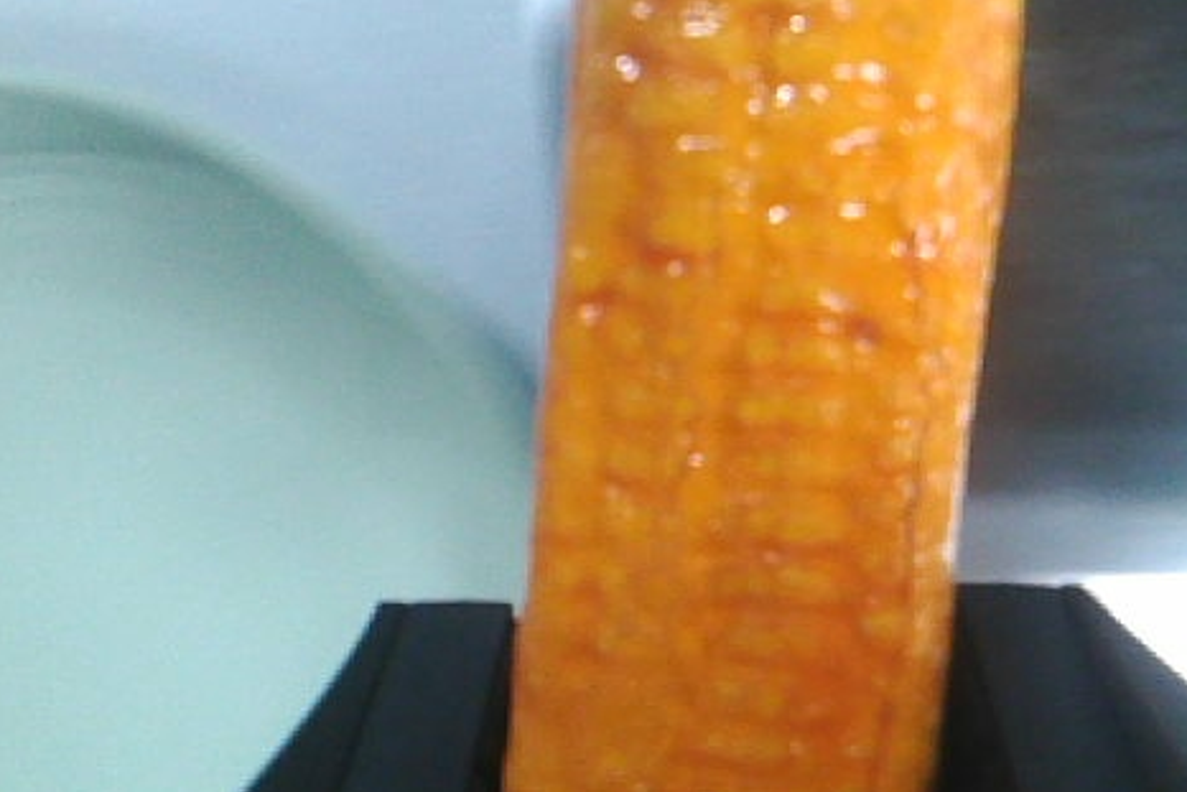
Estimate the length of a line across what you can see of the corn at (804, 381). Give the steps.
Real size ≈ 3.2 cm
Endpoints: (550, 357), (971, 397)
Size in the image = √((971 - 550)² + (397 - 357)²) = 423 px
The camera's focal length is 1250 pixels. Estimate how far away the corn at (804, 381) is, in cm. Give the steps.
Depth = focal length · real size / size in the image = 1250 · 3.2 / 423 = 9.5 cm
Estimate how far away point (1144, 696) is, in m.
0.092
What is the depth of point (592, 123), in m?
0.092
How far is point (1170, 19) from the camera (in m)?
0.160
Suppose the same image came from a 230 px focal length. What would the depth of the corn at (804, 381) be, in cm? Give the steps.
Depth = focal length · real size / size in the image = 230 · 3.2 / 423 = 1.7 cm
